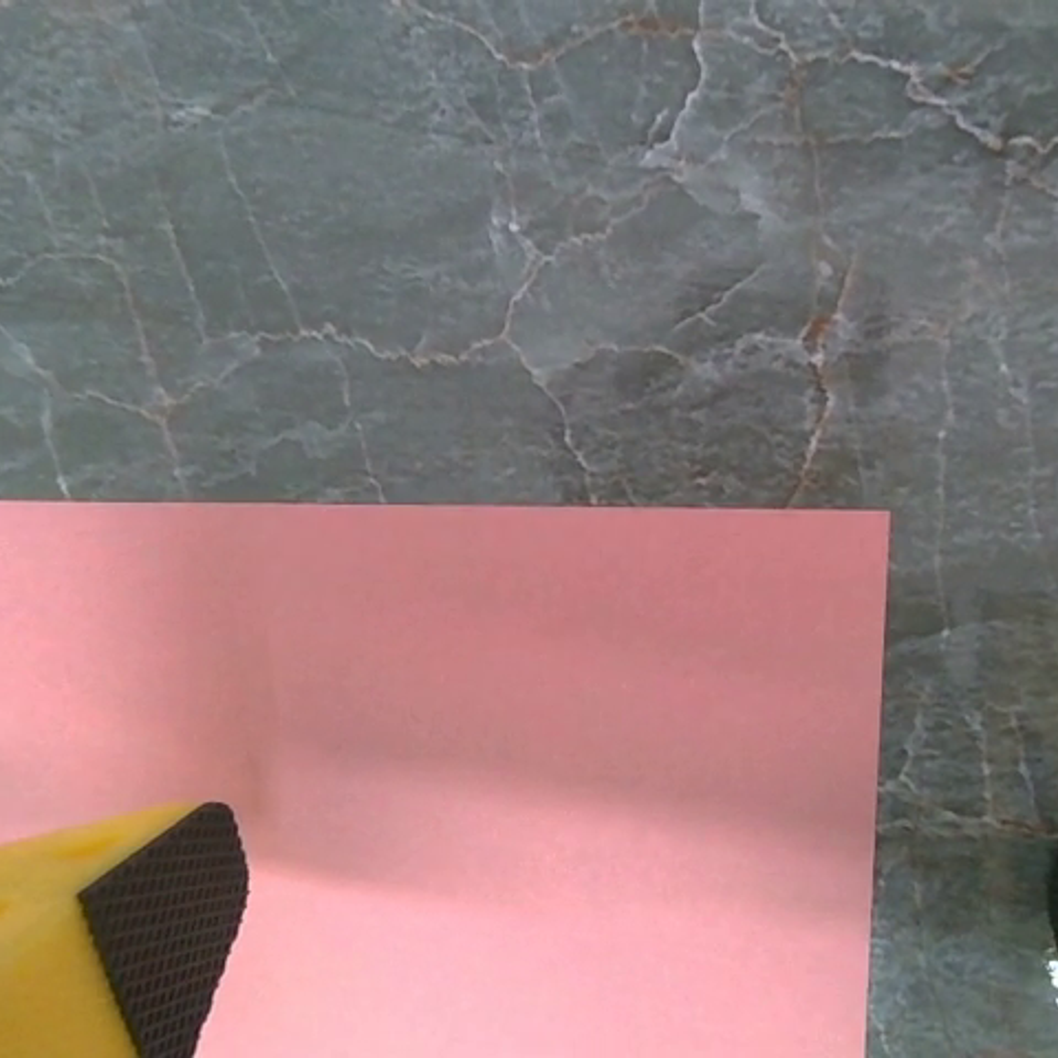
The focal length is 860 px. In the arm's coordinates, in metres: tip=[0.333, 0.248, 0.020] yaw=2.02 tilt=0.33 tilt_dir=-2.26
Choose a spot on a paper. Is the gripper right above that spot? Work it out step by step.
Paper: pixel (413, 726)
Going straight down, the gripper lands at: (652, 827)
Gap right in the picture: about -0.027 m
Gap up in the picture: about 0.011 m
Picture right, in the arm's axes = (cos(yaw), sin(yaw)) = (cos(2.02), sin(2.02)) = (-0.434, 0.901)
Picture up, in the arm's axes = (-sin(yaw), cos(yaw)) = (-0.901, -0.434)
Move = gap right * picture right + gap up * picture up = -0.027 * (-0.434, 0.901) + 0.011 * (-0.901, -0.434) = (0.002, -0.029) m
New position = tip + move = (0.333, 0.248) + (0.002, -0.029) = (0.335, 0.219) m
Length of the move = sqrt(0.002^2 + (-0.029)^2) = 0.029 m
Lined up (within 0.02 m)? 0.029 >= 0.02, so no
